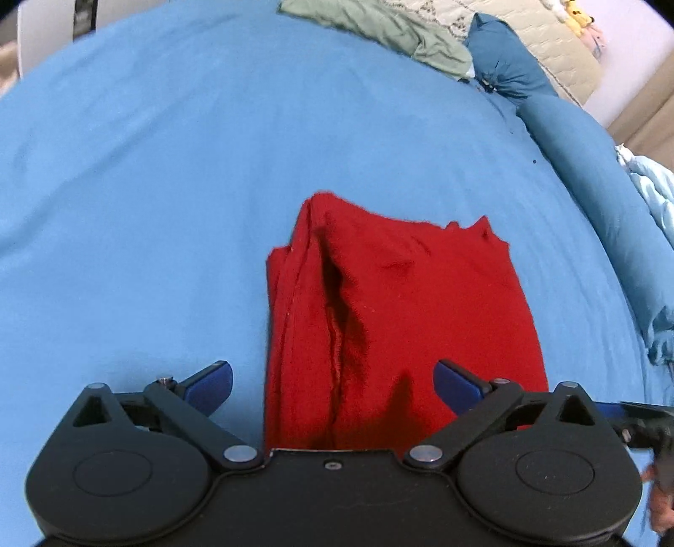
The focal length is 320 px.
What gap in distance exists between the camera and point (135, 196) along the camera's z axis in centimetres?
19.4

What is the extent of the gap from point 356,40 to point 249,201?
747mm

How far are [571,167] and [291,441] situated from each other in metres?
0.93

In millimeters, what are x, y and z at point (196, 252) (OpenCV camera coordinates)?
(-92, -26, 194)

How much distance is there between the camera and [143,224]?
0.614ft

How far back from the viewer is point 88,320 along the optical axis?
0.14 m

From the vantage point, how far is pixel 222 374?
0.13m

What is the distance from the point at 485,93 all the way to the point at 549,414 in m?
1.15

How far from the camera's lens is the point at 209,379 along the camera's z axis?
0.11 meters

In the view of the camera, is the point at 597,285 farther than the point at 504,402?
Yes

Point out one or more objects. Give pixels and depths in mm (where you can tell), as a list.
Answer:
- blue bed sheet (147, 210): 194 mm
- dark hollow (337, 294): 200 mm
- green cloth (379, 25): 675 mm
- red garment (400, 319)
- dark blue pillow (505, 63): 861 mm

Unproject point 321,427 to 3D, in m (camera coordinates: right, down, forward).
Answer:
(-0.007, 0.074, 0.158)

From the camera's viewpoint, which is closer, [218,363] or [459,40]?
[218,363]

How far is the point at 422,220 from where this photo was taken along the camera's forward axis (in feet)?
1.00

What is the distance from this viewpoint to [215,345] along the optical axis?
0.17 metres

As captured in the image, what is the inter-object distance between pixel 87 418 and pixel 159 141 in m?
0.25

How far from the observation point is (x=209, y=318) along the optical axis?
177 mm

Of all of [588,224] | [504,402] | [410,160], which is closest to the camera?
[504,402]
